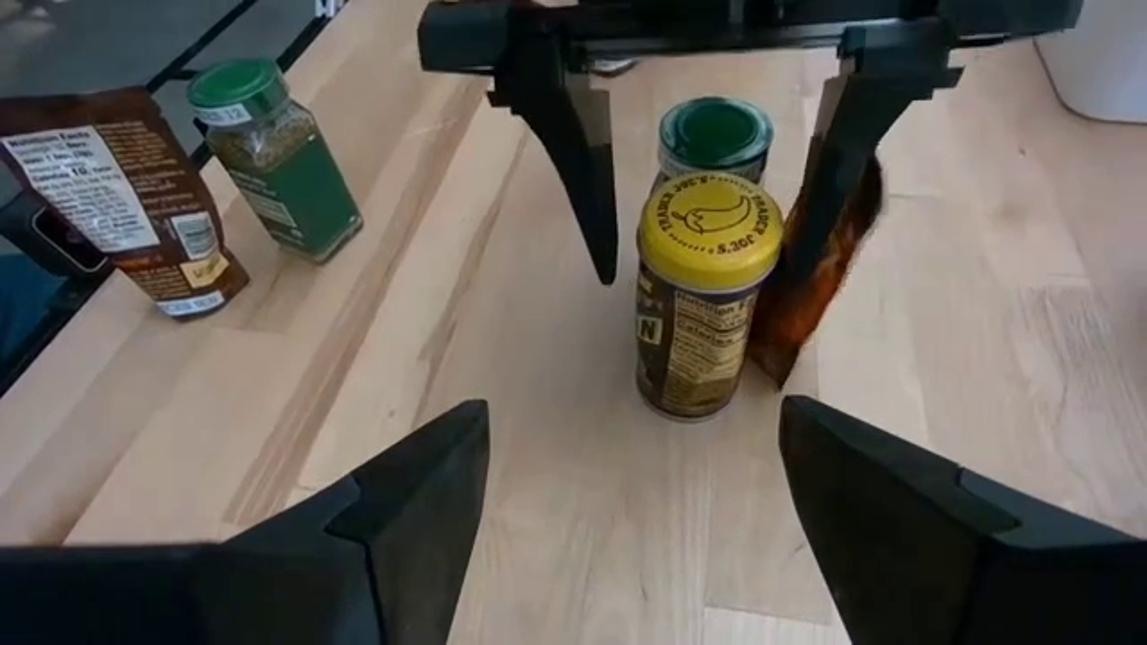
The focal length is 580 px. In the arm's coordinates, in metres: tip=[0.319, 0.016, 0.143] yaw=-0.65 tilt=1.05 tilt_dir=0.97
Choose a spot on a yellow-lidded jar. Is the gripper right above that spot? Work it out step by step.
Yellow-lidded jar: pixel (710, 226)
Where the gripper would land: (635, 616)
Error right in the picture ≈ 0.031 m
Error up in the picture ≈ 0.093 m
Picture right, in the arm's axes = (cos(yaw), sin(yaw)) = (cos(-0.65), sin(-0.65)) = (0.796, -0.605)
Picture up, in the arm's axes = (-sin(yaw), cos(yaw)) = (0.605, 0.796)
Move = error right × picture right + error up × picture up = 0.031 × (0.796, -0.605) + 0.093 × (0.605, 0.796) = (0.081, 0.055) m
Target = tip + move = (0.319, 0.016) + (0.081, 0.055) = (0.400, 0.071) m
Length of the move = √(0.081² + 0.055²) = 0.098 m
Lined up (within 0.02 m)? 0.098 ≥ 0.02, so no
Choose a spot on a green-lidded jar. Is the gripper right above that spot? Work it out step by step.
Green-lidded jar: pixel (264, 137)
Where the gripper would land: (635, 616)
Error right in the picture ≈ -0.170 m
Error up in the picture ≈ 0.197 m
Picture right, in the arm's axes = (cos(yaw), sin(yaw)) = (cos(-0.65), sin(-0.65)) = (0.796, -0.605)
Picture up, in the arm's axes = (-sin(yaw), cos(yaw)) = (0.605, 0.796)
Move = error right × picture right + error up × picture up = -0.170 × (0.796, -0.605) + 0.197 × (0.605, 0.796) = (-0.016, 0.260) m
Target = tip + move = (0.319, 0.016) + (-0.016, 0.260) = (0.303, 0.276) m
Length of the move = √((-0.016)² + 0.260²) = 0.260 m
Lined up (within 0.02 m)? 0.260 ≥ 0.02, so no
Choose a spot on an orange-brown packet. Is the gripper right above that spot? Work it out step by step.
Orange-brown packet: pixel (90, 149)
Where the gripper would land: (635, 616)
Error right in the picture ≈ -0.241 m
Error up in the picture ≈ 0.178 m
Picture right, in the arm's axes = (cos(yaw), sin(yaw)) = (cos(-0.65), sin(-0.65)) = (0.796, -0.605)
Picture up, in the arm's axes = (-sin(yaw), cos(yaw)) = (0.605, 0.796)
Move = error right × picture right + error up × picture up = -0.241 × (0.796, -0.605) + 0.178 × (0.605, 0.796) = (-0.084, 0.287) m
Target = tip + move = (0.319, 0.016) + (-0.084, 0.287) = (0.235, 0.303) m
Length of the move = √((-0.084)² + 0.287²) = 0.299 m
Lined up (within 0.02 m)? 0.299 ≥ 0.02, so no
